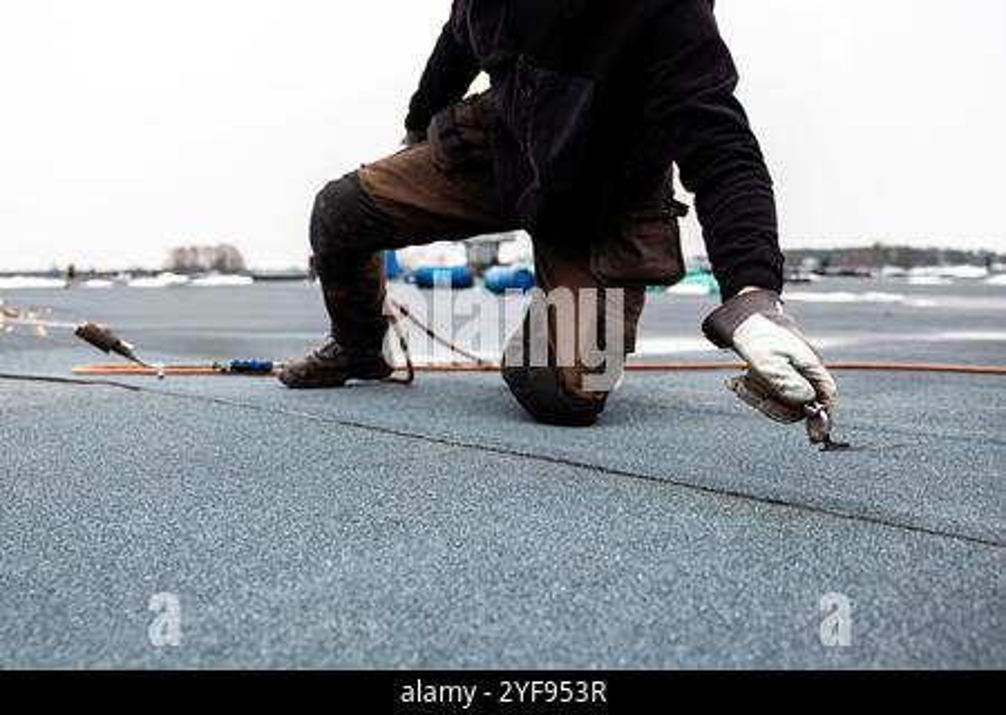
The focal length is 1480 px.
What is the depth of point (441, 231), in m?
3.429
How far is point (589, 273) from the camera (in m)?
3.195
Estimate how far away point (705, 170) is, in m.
2.559
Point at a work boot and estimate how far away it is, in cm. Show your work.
Position in the image: (336, 367)
Endpoints: (280, 374), (387, 363)
Apparent size = sqrt((387 - 280)^2 + (374 - 363)^2) = 108 px
Real size ≈ 26.9 cm
Distance from the camera = focal length * real size / apparent size = 1480 * 26.9 / 108 = 368.6 cm
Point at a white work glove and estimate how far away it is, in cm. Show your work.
Position in the image: (774, 363)
Endpoints: (729, 302), (826, 439)
Apparent size = sqrt((826 - 729)^2 + (439 - 302)^2) = 168 px
Real size ≈ 26.2 cm
Distance from the camera = focal length * real size / apparent size = 1480 * 26.2 / 168 = 230.8 cm
